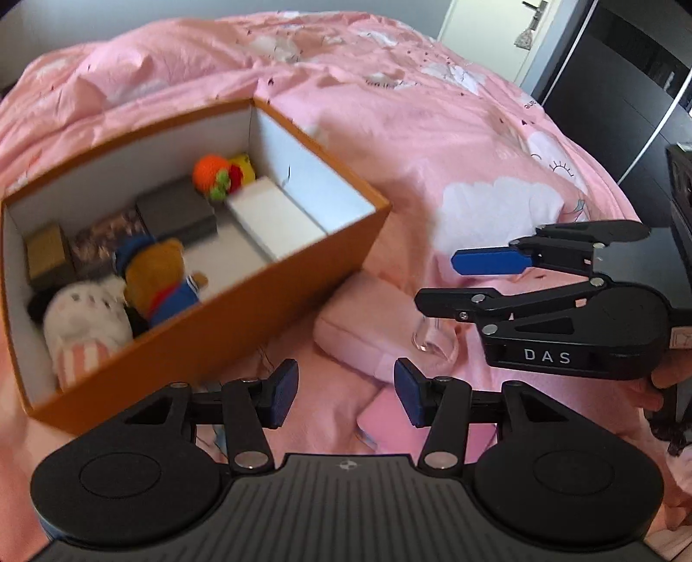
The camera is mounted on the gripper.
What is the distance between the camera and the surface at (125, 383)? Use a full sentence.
From where the picture was taken, the surface at (125, 383) is about 14.8 centimeters away.
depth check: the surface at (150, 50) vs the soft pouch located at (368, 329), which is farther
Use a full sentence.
Of the surface at (150, 50) and the soft pouch located at (368, 329), the one sitting further away is the surface at (150, 50).
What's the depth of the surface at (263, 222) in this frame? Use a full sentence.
Looking through the camera, the surface at (263, 222) is about 31.5 centimeters away.
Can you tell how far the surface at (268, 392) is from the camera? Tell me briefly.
The depth of the surface at (268, 392) is 10.2 centimeters.
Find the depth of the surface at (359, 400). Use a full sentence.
The range from the camera to the surface at (359, 400) is 25.7 centimeters.
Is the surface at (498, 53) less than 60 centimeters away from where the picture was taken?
No
